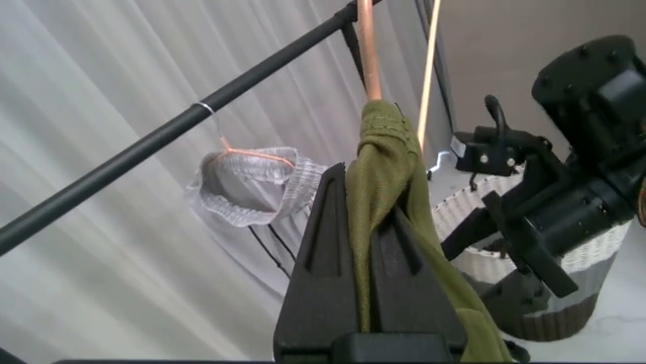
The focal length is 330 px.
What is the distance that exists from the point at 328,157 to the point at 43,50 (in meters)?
0.992

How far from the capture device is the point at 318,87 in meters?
1.372

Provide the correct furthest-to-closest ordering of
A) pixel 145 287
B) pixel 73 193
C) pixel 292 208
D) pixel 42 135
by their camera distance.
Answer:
pixel 145 287 → pixel 42 135 → pixel 292 208 → pixel 73 193

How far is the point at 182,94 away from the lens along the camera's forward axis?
40.89 inches

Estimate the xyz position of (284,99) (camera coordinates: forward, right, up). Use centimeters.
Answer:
(127.9, -14.2, 32.5)

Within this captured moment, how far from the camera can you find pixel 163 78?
99.9cm

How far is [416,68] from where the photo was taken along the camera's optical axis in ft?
5.528

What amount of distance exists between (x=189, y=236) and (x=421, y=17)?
1353mm

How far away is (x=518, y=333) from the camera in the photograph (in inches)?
41.66

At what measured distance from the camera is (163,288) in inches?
42.29

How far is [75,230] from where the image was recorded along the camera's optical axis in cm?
90.1

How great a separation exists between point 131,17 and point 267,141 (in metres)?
0.564

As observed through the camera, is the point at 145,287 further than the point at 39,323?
Yes

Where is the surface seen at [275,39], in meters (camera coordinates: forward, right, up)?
(1.222, -0.170, 0.535)

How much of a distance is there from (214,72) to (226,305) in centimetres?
84.7

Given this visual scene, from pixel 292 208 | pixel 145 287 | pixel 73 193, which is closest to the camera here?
pixel 73 193

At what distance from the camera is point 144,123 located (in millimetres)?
983

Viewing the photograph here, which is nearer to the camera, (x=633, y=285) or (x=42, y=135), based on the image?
(x=42, y=135)

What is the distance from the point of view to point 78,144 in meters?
0.881

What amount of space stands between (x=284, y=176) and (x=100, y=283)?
30.93 inches

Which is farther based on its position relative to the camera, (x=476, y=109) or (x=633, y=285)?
(x=476, y=109)

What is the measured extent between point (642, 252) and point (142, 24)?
1766 millimetres

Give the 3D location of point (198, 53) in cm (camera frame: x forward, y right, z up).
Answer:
(105.6, -39.6, 42.1)
